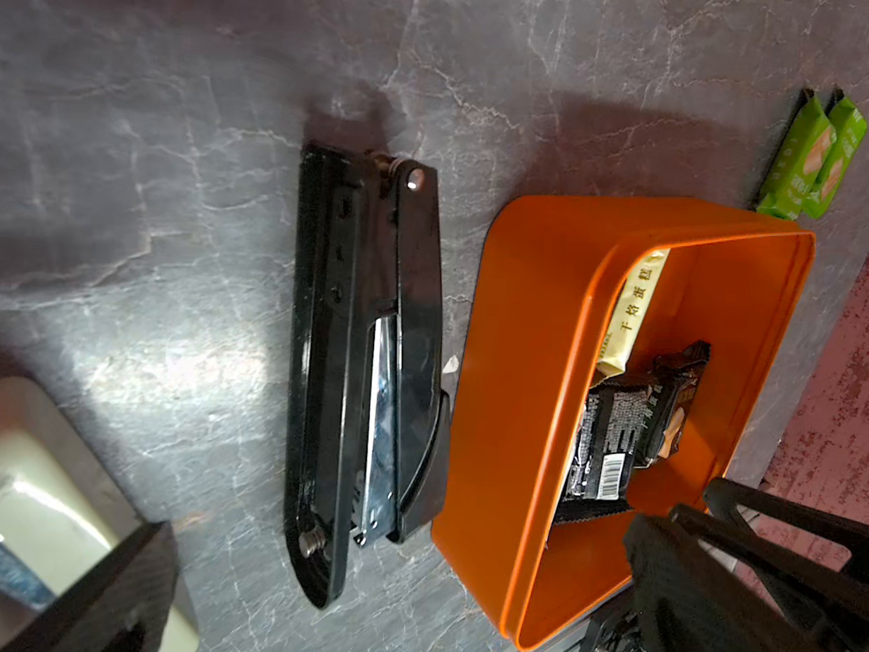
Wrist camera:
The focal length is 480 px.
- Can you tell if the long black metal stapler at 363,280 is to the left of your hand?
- yes
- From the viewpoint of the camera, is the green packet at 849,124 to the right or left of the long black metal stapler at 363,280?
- right
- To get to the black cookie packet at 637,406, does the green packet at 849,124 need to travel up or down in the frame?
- down
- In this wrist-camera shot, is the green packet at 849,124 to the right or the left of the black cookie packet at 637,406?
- right
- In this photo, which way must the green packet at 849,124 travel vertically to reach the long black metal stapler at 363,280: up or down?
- down
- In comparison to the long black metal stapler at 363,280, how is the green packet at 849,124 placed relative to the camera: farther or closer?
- farther
